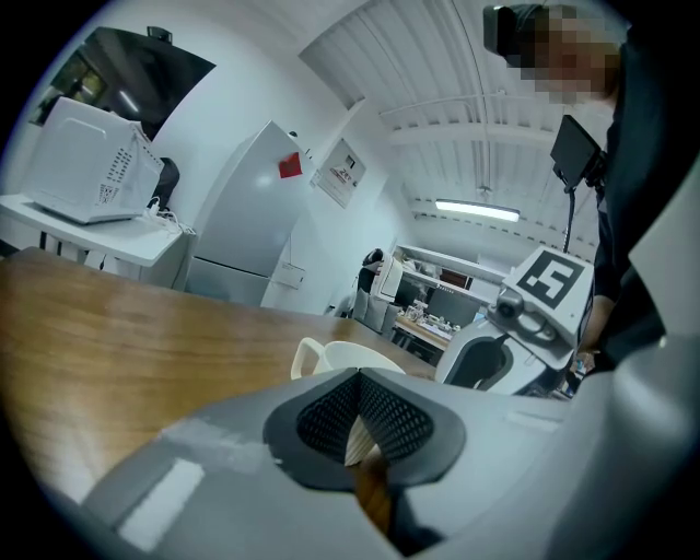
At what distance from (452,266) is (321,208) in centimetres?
226.6

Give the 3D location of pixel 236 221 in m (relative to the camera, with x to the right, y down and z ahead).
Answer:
(-0.633, -0.338, 0.756)

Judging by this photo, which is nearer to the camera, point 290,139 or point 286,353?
point 286,353

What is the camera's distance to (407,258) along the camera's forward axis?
10.222 ft

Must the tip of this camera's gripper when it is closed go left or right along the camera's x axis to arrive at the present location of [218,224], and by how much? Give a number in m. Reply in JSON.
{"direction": "left", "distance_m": 0.705}

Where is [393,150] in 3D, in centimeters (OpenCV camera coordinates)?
(52.5, -176.1, 179.8)

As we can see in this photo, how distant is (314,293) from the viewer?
1868mm

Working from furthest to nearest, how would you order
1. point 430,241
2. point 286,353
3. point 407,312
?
point 430,241
point 407,312
point 286,353

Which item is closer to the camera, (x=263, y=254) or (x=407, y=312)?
(x=263, y=254)

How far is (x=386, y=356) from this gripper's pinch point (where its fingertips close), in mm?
410

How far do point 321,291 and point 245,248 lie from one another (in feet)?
3.755

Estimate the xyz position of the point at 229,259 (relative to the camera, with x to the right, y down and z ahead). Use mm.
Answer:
(-706, -135, 804)

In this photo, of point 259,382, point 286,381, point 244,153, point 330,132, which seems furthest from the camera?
point 330,132

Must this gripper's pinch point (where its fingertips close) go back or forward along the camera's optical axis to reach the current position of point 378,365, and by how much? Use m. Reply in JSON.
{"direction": "forward", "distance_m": 0.065}

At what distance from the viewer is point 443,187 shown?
217.9cm

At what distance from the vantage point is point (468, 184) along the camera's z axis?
6.050 ft

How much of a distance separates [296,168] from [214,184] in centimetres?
56.1

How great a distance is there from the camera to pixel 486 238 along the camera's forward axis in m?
2.415

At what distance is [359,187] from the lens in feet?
5.567

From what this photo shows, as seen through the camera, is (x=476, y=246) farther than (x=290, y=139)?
Yes

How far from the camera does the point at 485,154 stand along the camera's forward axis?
4.015 feet

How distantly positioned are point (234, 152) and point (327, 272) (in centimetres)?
142.7

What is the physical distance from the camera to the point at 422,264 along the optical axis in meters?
3.123

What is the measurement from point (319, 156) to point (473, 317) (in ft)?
7.589

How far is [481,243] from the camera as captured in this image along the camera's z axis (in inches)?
96.67

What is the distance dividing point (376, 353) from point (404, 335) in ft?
4.749

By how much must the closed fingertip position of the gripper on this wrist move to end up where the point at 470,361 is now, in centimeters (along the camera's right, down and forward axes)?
(12.2, 3.3, 4.0)
